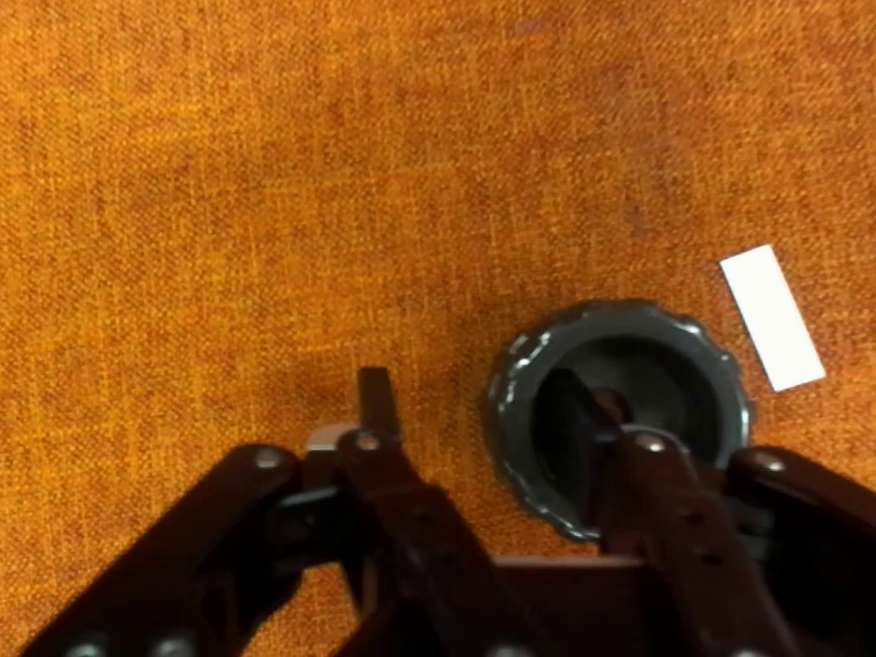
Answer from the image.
**Question:** Estimate the physical length of the white strip from the picture. [centimetres] No need to be exact. Write numbers in words.
**Answer:** four centimetres

